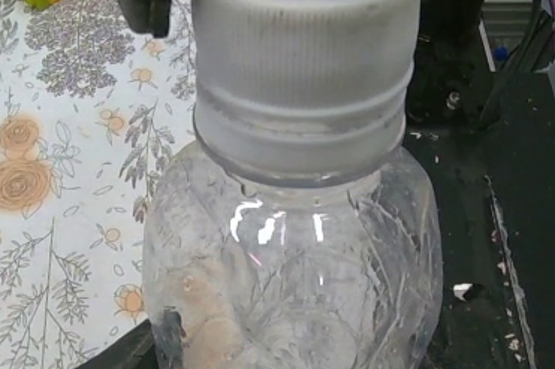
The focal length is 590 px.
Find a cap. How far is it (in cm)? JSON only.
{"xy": [305, 3], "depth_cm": 6.5}
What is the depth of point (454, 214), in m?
0.40
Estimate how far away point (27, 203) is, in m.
0.38
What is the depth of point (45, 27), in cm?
45.1
